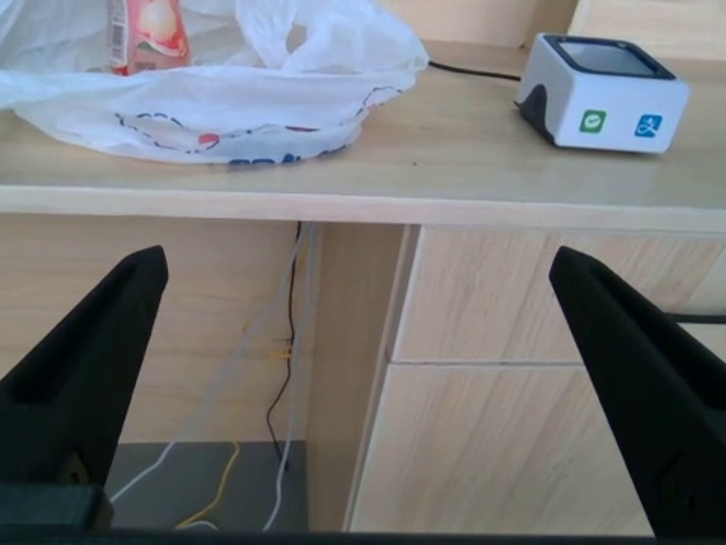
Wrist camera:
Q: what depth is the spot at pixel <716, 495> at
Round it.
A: About 8 cm from the camera.
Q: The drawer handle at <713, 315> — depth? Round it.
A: The camera is 40 cm from the drawer handle at <713, 315>.
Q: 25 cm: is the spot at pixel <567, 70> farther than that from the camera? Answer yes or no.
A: yes
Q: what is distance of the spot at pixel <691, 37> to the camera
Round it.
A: The spot at pixel <691, 37> sits about 77 cm away.
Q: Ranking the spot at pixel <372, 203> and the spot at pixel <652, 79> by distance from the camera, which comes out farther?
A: The spot at pixel <652, 79>, I'd say.
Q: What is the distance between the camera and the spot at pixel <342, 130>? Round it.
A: It's about 35 cm away.
